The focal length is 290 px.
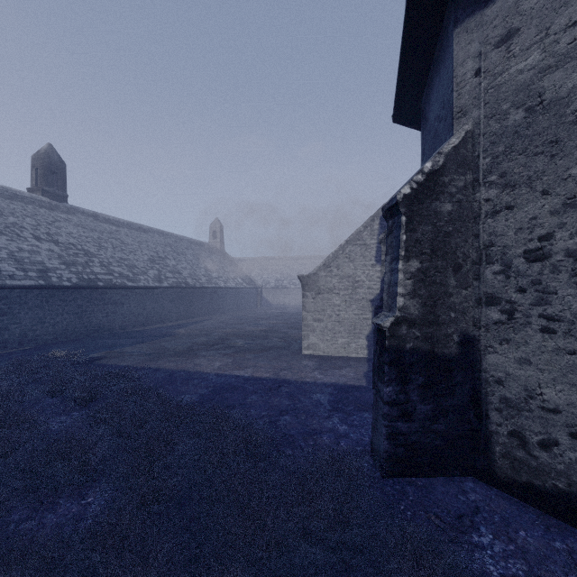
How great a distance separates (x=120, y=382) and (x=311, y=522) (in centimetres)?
657

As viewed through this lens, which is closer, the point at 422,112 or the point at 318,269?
the point at 422,112

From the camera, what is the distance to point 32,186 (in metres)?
20.4

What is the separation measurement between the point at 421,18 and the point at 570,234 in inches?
170

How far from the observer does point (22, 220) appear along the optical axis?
16828 millimetres

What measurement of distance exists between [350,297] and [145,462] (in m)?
8.96

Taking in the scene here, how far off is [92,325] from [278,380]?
45.0 feet

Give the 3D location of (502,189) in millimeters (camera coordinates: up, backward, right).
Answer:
(1327, -3877, 2877)

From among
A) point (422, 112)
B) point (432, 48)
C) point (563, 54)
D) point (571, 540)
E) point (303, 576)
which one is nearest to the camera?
point (303, 576)

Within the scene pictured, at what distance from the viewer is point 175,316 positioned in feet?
78.0

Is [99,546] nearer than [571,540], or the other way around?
[99,546]

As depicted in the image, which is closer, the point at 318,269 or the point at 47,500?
the point at 47,500

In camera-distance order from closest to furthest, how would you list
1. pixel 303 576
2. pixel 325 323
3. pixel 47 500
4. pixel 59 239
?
pixel 303 576, pixel 47 500, pixel 325 323, pixel 59 239

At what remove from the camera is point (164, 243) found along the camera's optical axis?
29.3 m

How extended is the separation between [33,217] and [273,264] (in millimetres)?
39823

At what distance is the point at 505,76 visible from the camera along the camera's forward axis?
3.85 metres

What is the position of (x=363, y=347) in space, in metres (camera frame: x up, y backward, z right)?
(-2.35, -11.46, 2.99)

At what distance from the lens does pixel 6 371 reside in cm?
829

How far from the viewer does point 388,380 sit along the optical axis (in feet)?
13.7

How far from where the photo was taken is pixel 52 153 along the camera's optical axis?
68.6 feet

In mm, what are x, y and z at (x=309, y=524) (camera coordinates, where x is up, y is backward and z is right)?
(-2389, -2924, 215)

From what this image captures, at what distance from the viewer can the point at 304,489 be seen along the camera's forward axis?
10.9ft

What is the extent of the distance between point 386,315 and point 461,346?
1.12m
